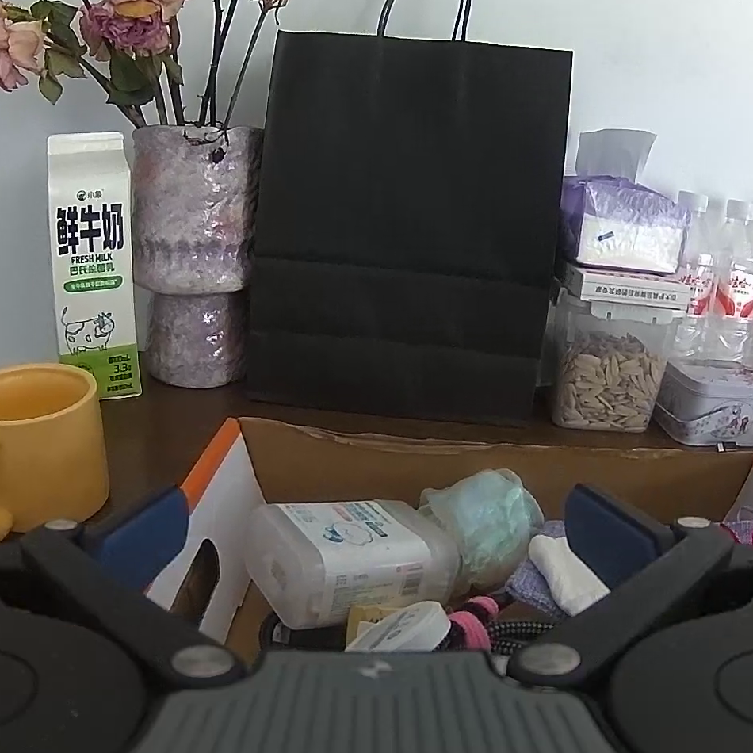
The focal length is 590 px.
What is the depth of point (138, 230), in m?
0.485
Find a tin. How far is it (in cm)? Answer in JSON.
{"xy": [711, 405], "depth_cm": 47.4}
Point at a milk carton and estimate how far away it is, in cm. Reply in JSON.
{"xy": [93, 266], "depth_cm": 45.1}
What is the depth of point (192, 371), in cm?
53.2
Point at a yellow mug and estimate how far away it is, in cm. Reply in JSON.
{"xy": [25, 449], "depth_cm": 28.1}
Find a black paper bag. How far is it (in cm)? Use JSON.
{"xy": [406, 227], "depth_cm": 48.2}
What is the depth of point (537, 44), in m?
0.522
